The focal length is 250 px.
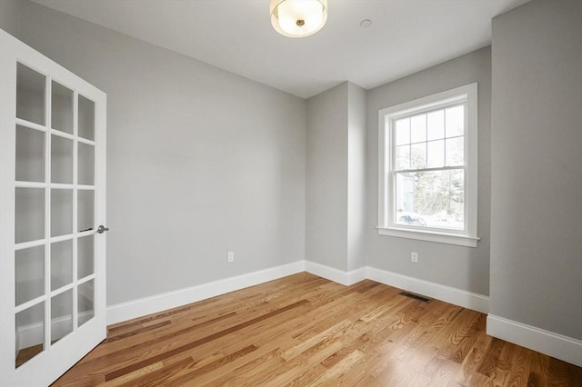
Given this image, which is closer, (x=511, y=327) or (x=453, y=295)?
(x=511, y=327)

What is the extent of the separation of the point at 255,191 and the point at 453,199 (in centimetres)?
238

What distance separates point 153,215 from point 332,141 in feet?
7.95

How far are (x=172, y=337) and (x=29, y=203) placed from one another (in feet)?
4.65

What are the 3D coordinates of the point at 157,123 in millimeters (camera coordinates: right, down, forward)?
(-1355, -717, 2559)

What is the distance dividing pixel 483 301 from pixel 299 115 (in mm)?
3234

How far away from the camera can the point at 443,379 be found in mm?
1633

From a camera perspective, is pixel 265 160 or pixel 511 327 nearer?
pixel 511 327

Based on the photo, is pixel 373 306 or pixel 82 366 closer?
pixel 82 366

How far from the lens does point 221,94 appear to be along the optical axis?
3.04 metres

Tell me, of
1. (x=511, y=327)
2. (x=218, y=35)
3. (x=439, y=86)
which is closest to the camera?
(x=511, y=327)

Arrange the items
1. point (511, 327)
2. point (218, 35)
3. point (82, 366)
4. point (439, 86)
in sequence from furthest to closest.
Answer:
point (439, 86) > point (218, 35) > point (511, 327) > point (82, 366)

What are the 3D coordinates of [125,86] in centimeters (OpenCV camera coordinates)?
(-157, -101, 239)

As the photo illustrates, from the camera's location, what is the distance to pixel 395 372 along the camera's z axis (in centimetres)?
170

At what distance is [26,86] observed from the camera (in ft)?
5.01

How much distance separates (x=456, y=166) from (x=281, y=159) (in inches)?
85.6

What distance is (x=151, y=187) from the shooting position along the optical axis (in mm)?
2518

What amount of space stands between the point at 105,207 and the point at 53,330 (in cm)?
89

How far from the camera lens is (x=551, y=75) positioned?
6.20 ft

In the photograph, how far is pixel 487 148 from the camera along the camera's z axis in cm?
255

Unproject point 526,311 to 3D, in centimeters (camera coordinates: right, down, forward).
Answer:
(186, 93, 199)

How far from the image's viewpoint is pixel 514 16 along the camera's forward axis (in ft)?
6.75

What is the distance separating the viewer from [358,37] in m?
2.43
